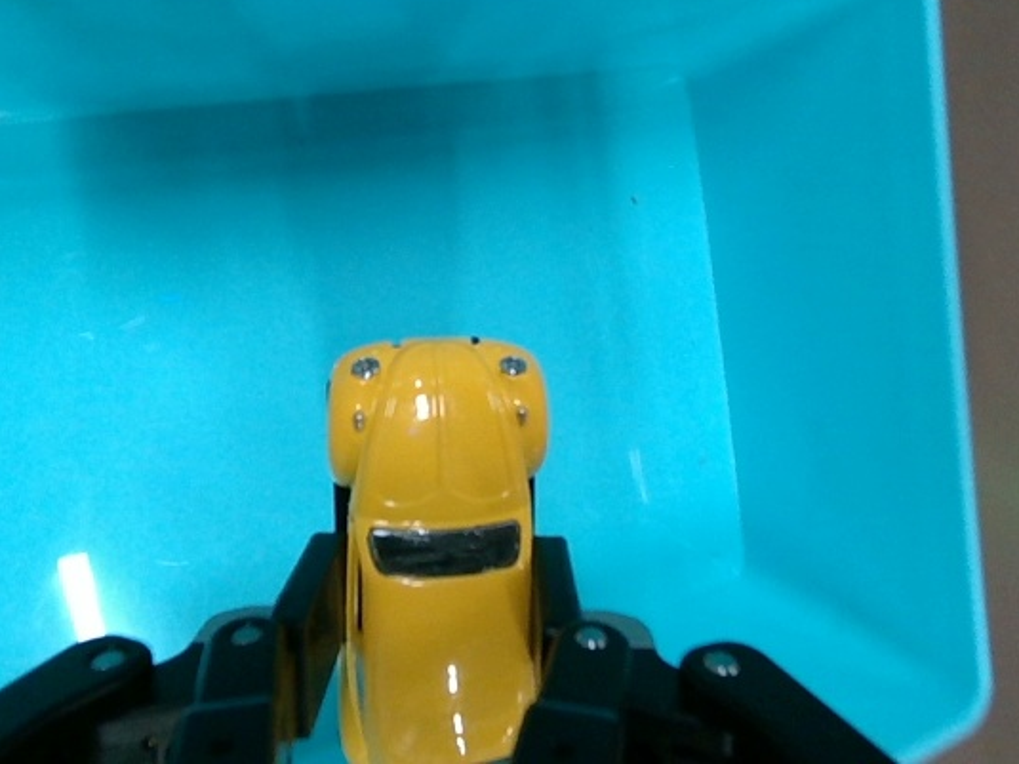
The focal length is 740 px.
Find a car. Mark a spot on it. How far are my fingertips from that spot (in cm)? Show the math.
Where the fingertips would meet: at (441, 578), depth ≈ 16.4 cm
Car: at (437, 420), depth ≈ 15.0 cm
Ahead = object depth - fingertip depth = 15.0 - 16.4 = -1.4 cm
Right of the fingertips ≈ 0.0 cm
Down from the fingertips ≈ -3.7 cm
Distance = √(ahead² + right² + down²) = √((-1.4)² + 0.0² + (-3.7)²) = 4.0 cm
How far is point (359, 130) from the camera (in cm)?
25.5
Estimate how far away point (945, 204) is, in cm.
23.2
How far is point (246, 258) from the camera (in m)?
0.241
